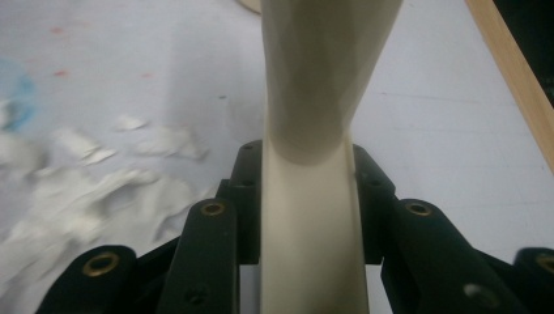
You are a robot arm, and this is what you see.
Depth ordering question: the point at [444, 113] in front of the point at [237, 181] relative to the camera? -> No.
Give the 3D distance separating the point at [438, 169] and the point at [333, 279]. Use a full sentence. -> From the point at [438, 169] to the point at [333, 279] it is 167 millimetres.
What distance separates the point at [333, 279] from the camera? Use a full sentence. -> Looking through the camera, the point at [333, 279] is about 71 millimetres away.
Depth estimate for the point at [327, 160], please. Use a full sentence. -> Looking through the camera, the point at [327, 160] is about 89 millimetres away.
